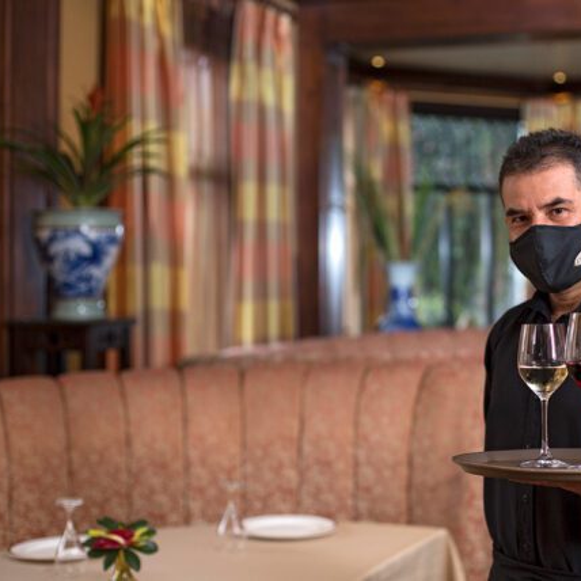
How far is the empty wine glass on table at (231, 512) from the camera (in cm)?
301.2
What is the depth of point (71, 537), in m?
2.693
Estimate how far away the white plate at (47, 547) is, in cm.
285.7
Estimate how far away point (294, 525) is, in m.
3.178
